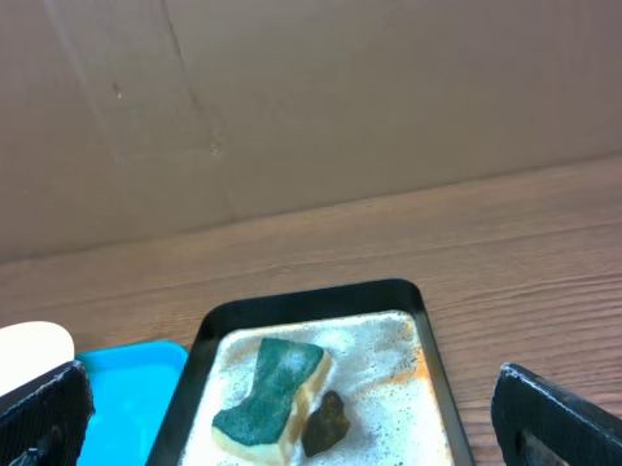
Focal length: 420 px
Prompt: dist the surface at (305,216) to the surface at (130,205) (m)? No need to be exact.
Response: 0.28 m

Prompt: Please verify whether the lens is less than 0.3 m from the surface at (154,341).
Response: nope

Prompt: What's the z-distance of the surface at (160,233) from the camera (m)? No need to be exact.
Response: 0.67 m

Prompt: Estimate the distance from the camera to the surface at (23,70). I need it in m. No need to be exact.
Response: 0.55 m

Prompt: Tell me how far into the scene the surface at (311,153) sits, measured from the camera. I need it in m. No need to be exact.
Response: 0.60 m

Prompt: What's the distance from my viewpoint to the surface at (197,179) (m)? No need to be exact.
Response: 0.62 m

Prompt: Depth to the surface at (130,205), please. I need it in m. No need to be exact.
Response: 0.65 m

Prompt: What distance is the surface at (305,216) from the camera at (m)? No need to be exact.
Response: 0.62 m

